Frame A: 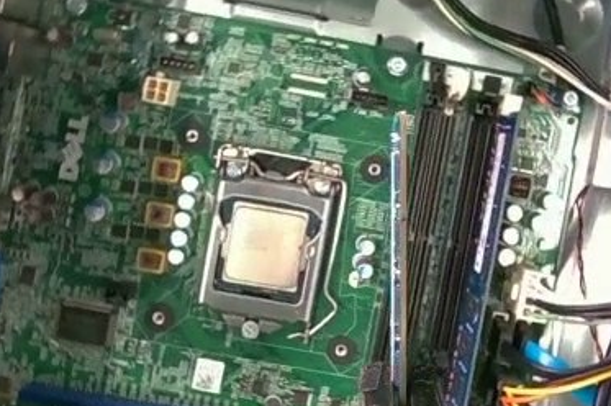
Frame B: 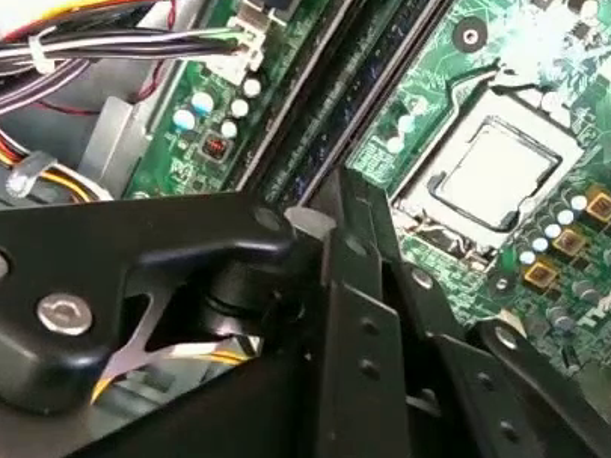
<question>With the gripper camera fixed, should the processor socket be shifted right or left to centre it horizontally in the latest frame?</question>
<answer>Left.</answer>
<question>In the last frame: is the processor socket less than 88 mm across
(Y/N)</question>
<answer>Y.</answer>
